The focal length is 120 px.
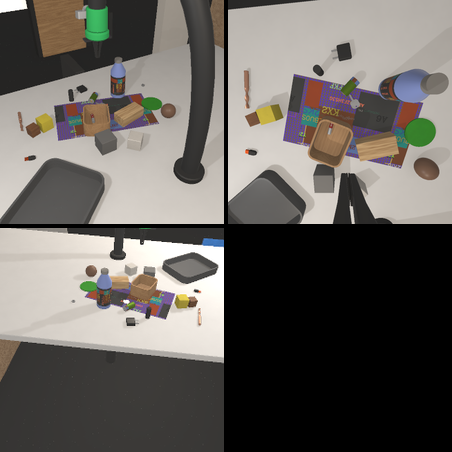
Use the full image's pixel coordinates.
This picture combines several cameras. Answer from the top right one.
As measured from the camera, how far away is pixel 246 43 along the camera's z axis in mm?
324

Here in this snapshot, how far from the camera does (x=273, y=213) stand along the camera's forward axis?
0.400 m

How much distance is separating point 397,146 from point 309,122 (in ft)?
0.828

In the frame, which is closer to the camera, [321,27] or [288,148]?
[321,27]

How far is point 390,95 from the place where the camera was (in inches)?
10.68

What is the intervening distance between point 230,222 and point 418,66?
0.775m

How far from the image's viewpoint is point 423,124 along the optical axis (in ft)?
1.155

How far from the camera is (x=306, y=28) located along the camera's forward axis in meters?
0.319

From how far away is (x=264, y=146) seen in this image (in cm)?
36.8

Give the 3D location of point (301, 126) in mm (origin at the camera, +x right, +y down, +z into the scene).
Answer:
(-119, 45, 358)

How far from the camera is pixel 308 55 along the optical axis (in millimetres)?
329

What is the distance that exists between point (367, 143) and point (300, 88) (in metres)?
0.242

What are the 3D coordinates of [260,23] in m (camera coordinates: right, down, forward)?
(-0.219, -0.241, 0.317)

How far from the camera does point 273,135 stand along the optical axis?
363 mm

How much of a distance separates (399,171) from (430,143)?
0.124 metres

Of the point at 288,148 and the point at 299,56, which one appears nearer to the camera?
the point at 299,56
